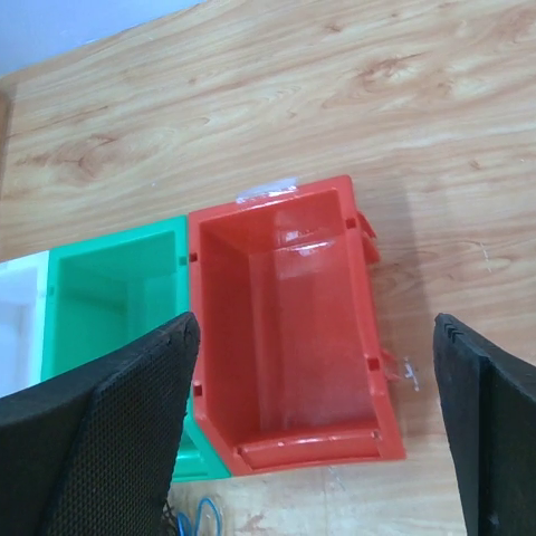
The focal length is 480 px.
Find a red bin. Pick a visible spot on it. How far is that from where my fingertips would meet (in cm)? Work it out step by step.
Where the fingertips would meet: at (316, 328), depth ≈ 14.9 cm
Red bin: at (293, 408), depth ≈ 35.7 cm
Forward = object depth − fingertip depth = 35.7 − 14.9 = 20.8 cm
Right of the fingertips ≈ -2.6 cm
Down from the fingertips ≈ 8.7 cm
Straight-line distance = √(forward² + right² + down²) = √(20.8² + (-2.6)² + 8.7²) = 22.7 cm
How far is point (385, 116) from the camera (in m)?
0.406
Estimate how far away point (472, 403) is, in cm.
10.8
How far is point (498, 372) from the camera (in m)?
0.096
